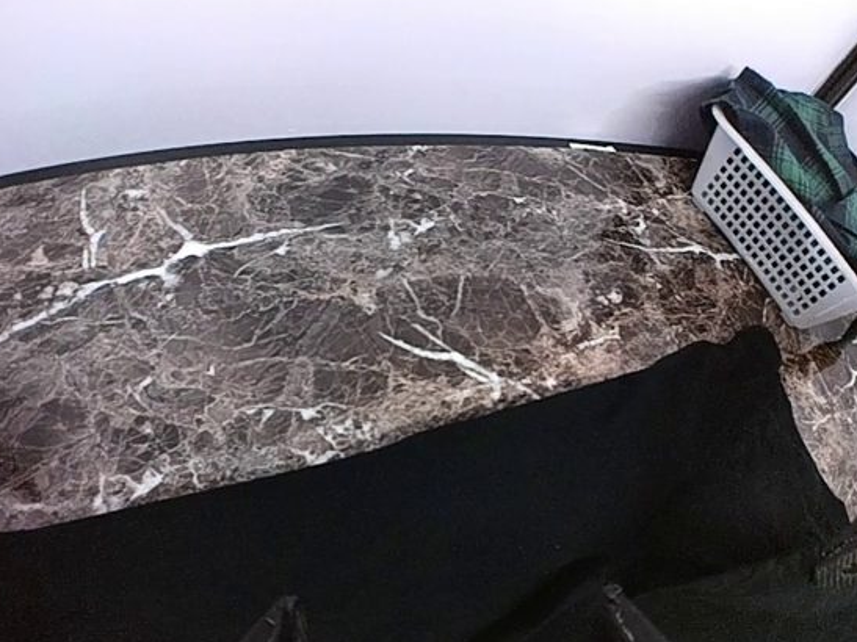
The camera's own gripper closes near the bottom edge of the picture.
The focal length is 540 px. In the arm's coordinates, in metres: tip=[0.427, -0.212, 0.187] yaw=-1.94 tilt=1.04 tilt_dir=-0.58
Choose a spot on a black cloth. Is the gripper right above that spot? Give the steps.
Black cloth: at (431, 559)
Spot straight below the gripper: (332, 634)
Offset right in the picture ≈ 0.050 m
Offset up in the picture ≈ 0.041 m
Picture right, in the arm's axes = (cos(yaw), sin(yaw)) = (cos(-1.94), sin(-1.94)) = (-0.361, -0.933)
Picture up, in the arm's axes = (-sin(yaw), cos(yaw)) = (0.933, -0.361)
Move = offset right * picture right + offset up * picture up = 0.050 * (-0.361, -0.933) + 0.041 * (0.933, -0.361) = (0.020, -0.061) m
Goal = tip + move = (0.427, -0.212) + (0.020, -0.061) = (0.447, -0.273) m
Distance to move = sqrt(0.020^2 + (-0.061)^2) = 0.064 m
Lined up (within 0.02 m)? 0.064 >= 0.02, so no
